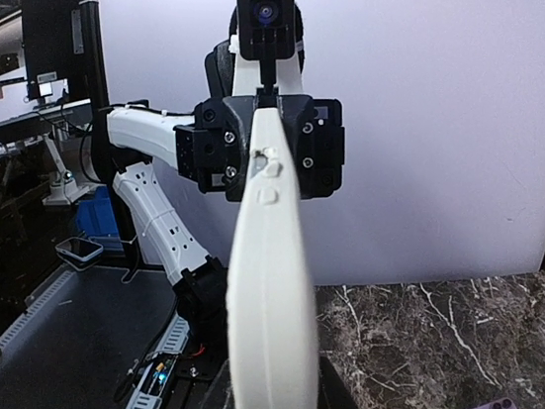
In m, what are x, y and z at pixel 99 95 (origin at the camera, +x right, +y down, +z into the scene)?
(-0.352, -0.219, 0.604)

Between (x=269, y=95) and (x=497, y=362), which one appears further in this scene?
(x=497, y=362)

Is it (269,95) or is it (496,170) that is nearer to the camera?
(269,95)

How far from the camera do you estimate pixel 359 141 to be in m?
0.603

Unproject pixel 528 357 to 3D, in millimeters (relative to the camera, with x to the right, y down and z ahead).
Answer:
(422, 254, 410)

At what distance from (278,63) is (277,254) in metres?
0.187

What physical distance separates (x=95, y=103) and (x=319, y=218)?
0.517 m

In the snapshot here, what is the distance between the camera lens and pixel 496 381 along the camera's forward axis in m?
0.389

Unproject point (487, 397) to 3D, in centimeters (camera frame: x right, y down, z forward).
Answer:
(30.9, 28.1, 36.8)

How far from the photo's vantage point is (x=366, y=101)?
1.880ft

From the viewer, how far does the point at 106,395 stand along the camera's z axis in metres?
0.426

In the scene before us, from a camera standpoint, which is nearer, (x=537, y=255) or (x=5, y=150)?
(x=537, y=255)

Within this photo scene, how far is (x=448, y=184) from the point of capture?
611mm

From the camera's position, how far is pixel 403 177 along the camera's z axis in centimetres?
61.8

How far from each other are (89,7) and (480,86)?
77.7 cm

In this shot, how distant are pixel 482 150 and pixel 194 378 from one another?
675mm

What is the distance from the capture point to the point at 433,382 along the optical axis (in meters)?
0.417

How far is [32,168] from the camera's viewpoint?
10.561 feet

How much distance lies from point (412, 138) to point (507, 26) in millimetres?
306

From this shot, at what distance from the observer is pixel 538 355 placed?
40.7cm

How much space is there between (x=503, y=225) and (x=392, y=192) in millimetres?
285

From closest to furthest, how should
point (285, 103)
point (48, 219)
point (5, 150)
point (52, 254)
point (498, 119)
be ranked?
point (285, 103)
point (498, 119)
point (52, 254)
point (5, 150)
point (48, 219)

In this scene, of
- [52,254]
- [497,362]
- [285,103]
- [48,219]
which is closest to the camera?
[285,103]
